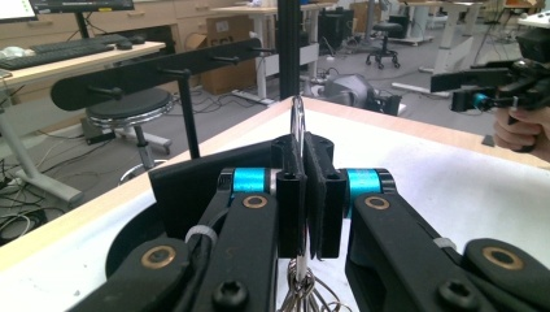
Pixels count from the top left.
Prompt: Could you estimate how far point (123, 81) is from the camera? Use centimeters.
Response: approximately 23.9cm

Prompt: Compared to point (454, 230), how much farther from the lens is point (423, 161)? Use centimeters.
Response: approximately 12.4cm

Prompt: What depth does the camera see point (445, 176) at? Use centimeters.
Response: approximately 41.6cm

